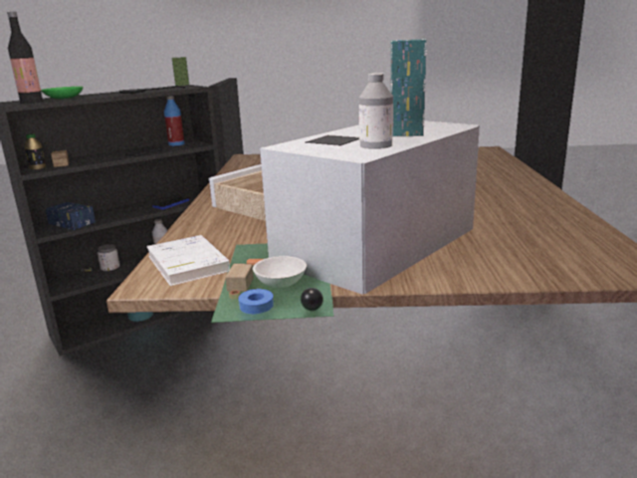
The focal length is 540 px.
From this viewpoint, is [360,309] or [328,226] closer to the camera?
[328,226]

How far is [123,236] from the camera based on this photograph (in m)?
2.429

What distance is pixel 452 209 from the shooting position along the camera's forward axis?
1.257m

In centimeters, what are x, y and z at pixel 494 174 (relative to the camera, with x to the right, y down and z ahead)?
(60.6, -22.1, 186.4)

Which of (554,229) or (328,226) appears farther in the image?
(554,229)

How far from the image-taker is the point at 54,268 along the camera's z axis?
228.8 cm

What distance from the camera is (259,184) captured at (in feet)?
4.571

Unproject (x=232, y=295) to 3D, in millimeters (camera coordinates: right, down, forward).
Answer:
(-167, 109, 1049)

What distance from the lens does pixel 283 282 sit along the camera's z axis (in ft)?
3.479

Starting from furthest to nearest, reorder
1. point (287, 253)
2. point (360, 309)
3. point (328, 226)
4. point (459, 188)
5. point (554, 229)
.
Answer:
point (360, 309)
point (554, 229)
point (459, 188)
point (287, 253)
point (328, 226)

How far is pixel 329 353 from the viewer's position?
83.86 inches

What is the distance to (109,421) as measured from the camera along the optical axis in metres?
1.797

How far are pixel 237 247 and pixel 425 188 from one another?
47.3 cm

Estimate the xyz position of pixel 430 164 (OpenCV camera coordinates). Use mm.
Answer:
(236, -156, 1138)

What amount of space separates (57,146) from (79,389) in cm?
95.8

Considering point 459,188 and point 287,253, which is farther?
point 459,188

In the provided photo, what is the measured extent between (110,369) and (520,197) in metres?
1.604

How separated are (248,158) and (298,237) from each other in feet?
3.999

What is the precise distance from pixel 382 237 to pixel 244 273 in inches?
11.21

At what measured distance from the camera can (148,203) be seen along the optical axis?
2.402 m

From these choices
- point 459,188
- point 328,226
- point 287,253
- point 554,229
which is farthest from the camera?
point 554,229

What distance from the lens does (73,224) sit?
209.7cm

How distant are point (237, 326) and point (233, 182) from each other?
1.164 m
